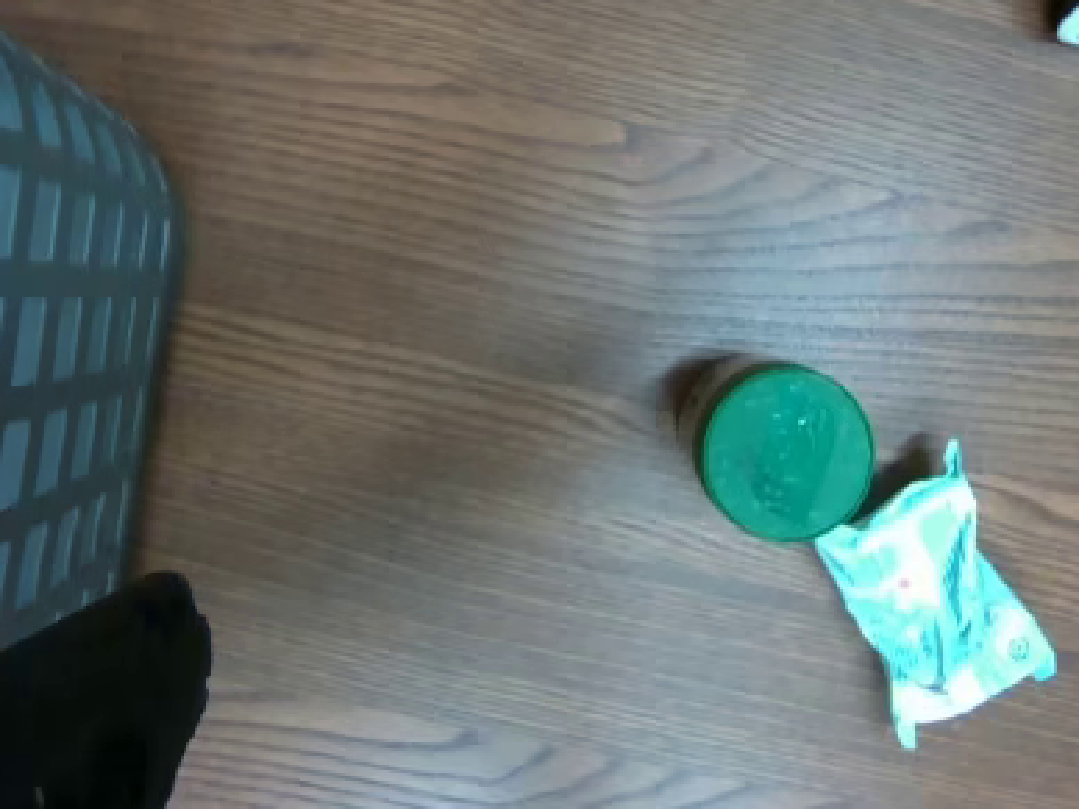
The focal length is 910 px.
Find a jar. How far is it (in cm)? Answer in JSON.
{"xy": [782, 448], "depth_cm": 33.4}
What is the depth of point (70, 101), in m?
0.282
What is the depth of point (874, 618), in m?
0.400
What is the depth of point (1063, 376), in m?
0.431
